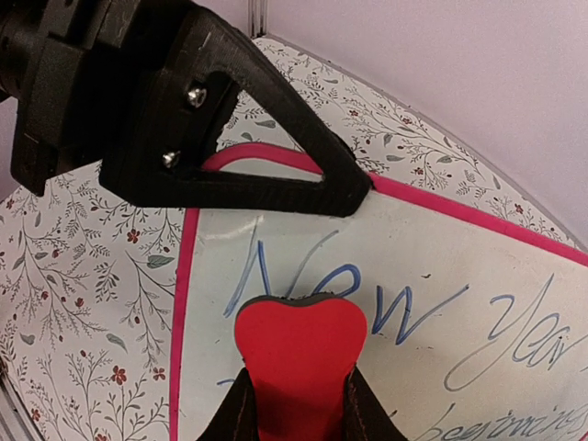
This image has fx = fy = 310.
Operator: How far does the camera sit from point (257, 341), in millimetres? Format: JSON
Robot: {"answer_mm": 79}
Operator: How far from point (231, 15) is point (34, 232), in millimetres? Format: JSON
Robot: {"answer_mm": 564}
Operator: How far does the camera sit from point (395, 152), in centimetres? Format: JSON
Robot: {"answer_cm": 44.5}
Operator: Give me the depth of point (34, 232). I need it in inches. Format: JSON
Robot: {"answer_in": 12.9}
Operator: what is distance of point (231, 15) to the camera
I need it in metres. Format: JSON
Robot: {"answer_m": 0.569}
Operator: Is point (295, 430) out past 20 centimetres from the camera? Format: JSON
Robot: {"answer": false}
